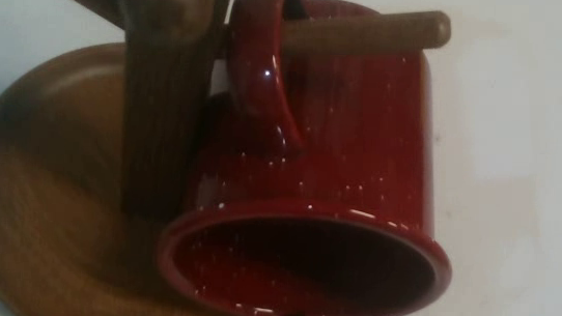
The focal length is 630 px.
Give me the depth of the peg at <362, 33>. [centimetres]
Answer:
I'd estimate 15.7cm.
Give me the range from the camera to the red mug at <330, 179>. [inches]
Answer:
Close to 7.0in.
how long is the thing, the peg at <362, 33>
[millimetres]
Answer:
That's around 42mm.
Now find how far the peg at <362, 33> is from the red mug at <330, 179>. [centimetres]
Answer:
I'd say 4.1cm.
